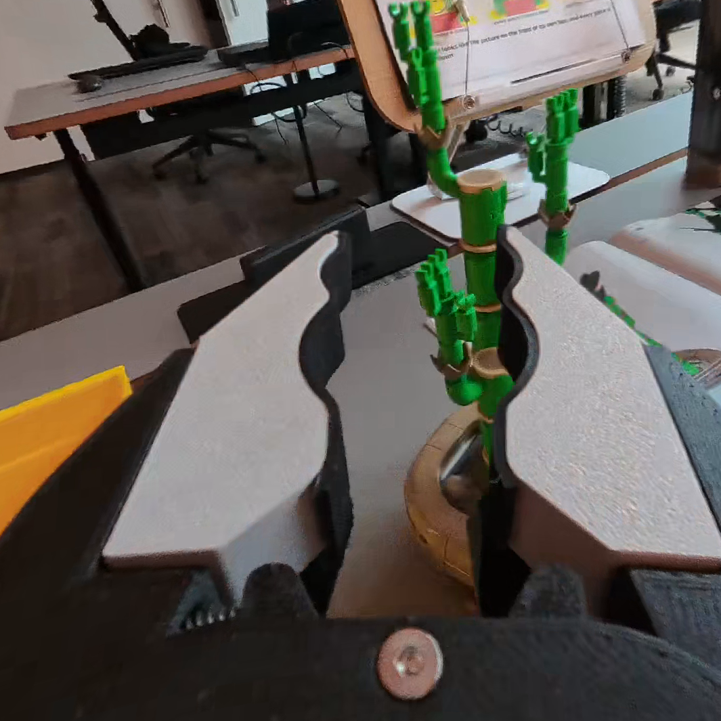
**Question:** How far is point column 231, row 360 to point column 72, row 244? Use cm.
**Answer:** 306.6 centimeters

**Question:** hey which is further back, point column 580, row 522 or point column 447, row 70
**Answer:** point column 447, row 70

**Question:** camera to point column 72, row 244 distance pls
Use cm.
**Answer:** 278.5 centimeters

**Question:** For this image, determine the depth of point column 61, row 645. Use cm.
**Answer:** 6.4 centimeters

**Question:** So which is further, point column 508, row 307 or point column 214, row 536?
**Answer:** point column 508, row 307

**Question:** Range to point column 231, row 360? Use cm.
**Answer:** 9.5 centimeters

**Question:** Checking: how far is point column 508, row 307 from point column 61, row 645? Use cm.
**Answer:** 7.8 centimeters

